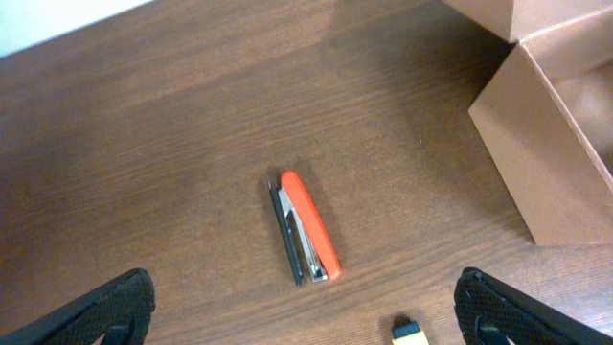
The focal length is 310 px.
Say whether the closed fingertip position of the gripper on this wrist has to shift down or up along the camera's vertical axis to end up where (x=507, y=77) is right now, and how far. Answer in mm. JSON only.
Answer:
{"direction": "up", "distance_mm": 104}

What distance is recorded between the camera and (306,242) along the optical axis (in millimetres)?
275

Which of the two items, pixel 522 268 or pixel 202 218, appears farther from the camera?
pixel 202 218

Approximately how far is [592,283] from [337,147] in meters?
0.238

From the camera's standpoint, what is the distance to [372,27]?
0.341 meters

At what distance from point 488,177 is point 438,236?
0.071 metres

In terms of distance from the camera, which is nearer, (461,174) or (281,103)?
(461,174)

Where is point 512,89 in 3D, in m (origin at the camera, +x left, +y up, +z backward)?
(-0.148, 0.061, -0.222)

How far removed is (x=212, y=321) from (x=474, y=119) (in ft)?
1.019

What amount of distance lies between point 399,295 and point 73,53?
0.487m

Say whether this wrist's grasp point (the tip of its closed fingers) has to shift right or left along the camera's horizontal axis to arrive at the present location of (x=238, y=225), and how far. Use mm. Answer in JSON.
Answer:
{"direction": "left", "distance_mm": 66}

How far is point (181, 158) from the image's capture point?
1.105ft

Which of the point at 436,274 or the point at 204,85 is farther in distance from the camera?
the point at 204,85

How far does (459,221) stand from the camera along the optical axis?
0.275m

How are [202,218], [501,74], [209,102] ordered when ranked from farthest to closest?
[209,102] > [202,218] > [501,74]

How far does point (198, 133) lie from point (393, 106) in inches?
8.23

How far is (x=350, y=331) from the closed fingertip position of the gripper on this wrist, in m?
0.204

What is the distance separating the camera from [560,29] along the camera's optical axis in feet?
0.673

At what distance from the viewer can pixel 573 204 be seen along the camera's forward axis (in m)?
0.204

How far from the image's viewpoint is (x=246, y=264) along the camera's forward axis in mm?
296

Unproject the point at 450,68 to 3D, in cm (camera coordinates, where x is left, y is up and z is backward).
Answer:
(-14.6, 10.7, -31.4)

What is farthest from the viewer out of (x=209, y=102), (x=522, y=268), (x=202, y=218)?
(x=209, y=102)

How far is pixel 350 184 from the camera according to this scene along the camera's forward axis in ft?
0.984

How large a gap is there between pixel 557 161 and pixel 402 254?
13.5 cm

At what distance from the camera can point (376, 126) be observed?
0.311 meters

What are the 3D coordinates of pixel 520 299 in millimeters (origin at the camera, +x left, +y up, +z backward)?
(-49, -29, -71)

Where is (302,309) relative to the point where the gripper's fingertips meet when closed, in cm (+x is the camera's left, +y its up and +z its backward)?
(0.3, -8.8, -18.3)
